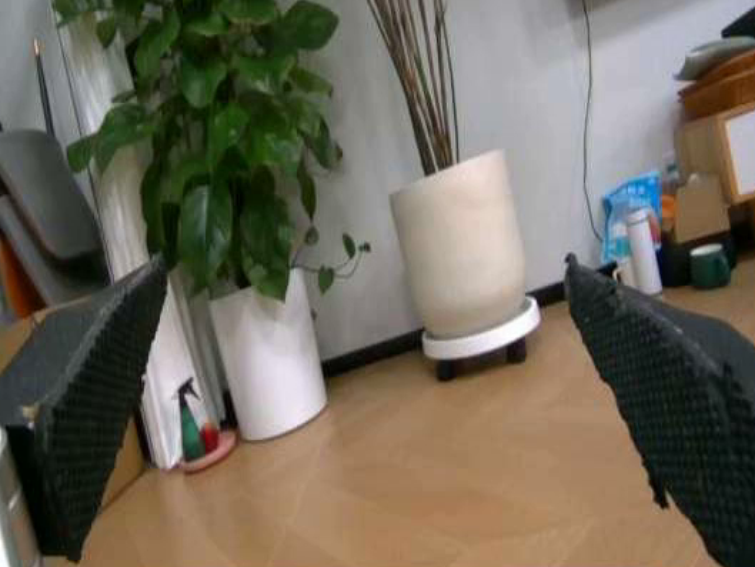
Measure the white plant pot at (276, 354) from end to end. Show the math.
Physical size ≈ 34.4 cm
Opposite edges: (224, 367), (316, 346)
Size in pixels = √((316 − 224)² + (367 − 346)²) = 94 px
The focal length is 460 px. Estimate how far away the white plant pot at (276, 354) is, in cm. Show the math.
Depth = focal length × physical size ÷ size in pixels = 460 × 34.4 ÷ 94 = 168.3 cm
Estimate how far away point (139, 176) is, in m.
1.731
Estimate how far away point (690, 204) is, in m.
1.495
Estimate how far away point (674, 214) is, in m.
1.525
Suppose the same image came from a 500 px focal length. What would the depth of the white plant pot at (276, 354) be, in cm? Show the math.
Depth = focal length × physical size ÷ size in pixels = 500 × 34.4 ÷ 94 = 183.0 cm
